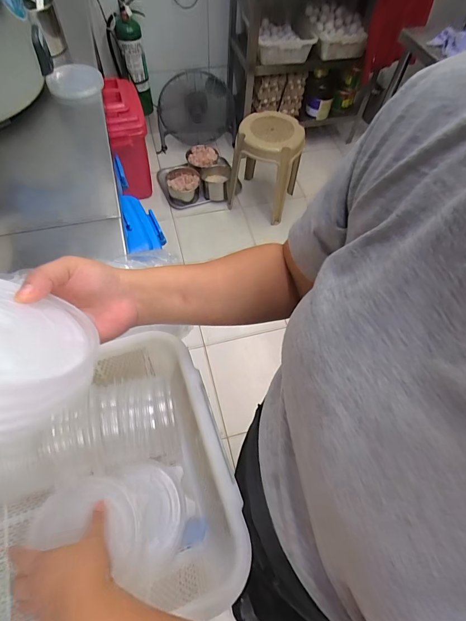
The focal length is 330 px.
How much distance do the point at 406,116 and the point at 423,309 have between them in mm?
121

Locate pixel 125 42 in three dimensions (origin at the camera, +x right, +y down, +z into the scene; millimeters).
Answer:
(-506, -1267, 1542)

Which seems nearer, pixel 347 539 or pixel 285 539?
pixel 347 539

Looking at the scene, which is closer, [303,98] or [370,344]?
[370,344]

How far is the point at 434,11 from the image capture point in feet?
4.300

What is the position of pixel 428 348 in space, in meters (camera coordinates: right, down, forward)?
(0.107, 0.021, 0.177)

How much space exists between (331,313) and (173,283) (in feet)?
0.601

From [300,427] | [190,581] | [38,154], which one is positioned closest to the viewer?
[300,427]

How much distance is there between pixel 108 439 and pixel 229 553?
19.0cm

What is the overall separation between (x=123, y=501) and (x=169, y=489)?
6.1cm

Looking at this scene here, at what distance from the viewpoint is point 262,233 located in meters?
2.018

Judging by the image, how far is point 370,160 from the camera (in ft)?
0.730

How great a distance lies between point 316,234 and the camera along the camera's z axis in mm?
290

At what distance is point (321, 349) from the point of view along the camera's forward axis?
0.207 m

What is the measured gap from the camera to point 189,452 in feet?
1.456

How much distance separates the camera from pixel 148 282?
1.084 feet

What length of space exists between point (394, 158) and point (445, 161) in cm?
3.1

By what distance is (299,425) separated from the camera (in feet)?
0.751

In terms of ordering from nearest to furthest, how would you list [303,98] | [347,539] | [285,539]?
[347,539]
[285,539]
[303,98]

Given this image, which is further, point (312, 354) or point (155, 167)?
point (155, 167)

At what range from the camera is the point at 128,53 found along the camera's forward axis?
1.592 m

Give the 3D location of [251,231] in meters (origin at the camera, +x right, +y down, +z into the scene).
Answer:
(0.111, -0.483, 1.991)

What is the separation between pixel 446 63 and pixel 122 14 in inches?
71.61
